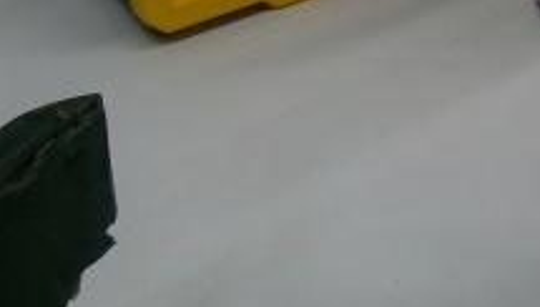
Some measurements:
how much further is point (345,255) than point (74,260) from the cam Around 11.0 centimeters, I think.
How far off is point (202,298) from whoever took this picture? 18.7 centimeters from the camera.
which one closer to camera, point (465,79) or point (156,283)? Pretty sure it's point (156,283).
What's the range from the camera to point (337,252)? That's 19.4 centimeters.
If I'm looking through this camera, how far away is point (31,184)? It's 7.2 centimeters away.
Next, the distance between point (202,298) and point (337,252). About 4.8 centimeters apart.
